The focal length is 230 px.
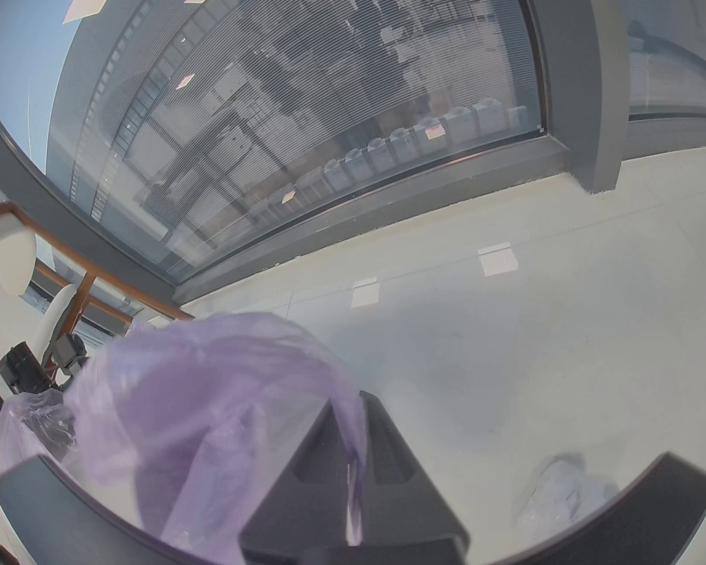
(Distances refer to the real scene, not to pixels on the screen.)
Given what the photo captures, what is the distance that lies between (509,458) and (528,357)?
12.5cm

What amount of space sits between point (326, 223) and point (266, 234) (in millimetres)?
207

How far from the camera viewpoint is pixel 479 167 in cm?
35.6

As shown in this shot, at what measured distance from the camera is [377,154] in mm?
444

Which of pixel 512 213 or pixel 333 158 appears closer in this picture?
pixel 512 213

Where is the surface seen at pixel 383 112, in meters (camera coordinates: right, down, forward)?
(0.058, -0.326, 0.370)

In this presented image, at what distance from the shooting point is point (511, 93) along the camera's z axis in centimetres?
28.9

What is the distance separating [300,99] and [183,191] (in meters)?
0.428

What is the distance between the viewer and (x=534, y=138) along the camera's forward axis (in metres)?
0.304

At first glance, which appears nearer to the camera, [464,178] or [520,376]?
[520,376]

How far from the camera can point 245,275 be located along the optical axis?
2.139 ft

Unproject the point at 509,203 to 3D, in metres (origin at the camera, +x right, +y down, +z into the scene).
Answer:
(0.277, -0.139, 0.338)

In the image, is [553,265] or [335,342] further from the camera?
[335,342]

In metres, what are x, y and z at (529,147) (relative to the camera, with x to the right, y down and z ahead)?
(0.323, -0.247, 0.308)

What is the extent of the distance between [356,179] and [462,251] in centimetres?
29.2

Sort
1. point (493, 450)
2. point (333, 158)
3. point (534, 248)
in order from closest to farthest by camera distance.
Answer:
point (493, 450)
point (534, 248)
point (333, 158)

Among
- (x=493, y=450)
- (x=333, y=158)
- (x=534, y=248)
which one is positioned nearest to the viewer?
(x=493, y=450)

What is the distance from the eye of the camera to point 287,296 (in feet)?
1.630

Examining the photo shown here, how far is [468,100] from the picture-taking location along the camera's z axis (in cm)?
32.4

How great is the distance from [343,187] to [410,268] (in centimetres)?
26.2

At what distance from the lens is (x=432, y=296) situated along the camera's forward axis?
33.3cm

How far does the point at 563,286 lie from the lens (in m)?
0.239

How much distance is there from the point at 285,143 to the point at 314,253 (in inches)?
10.02
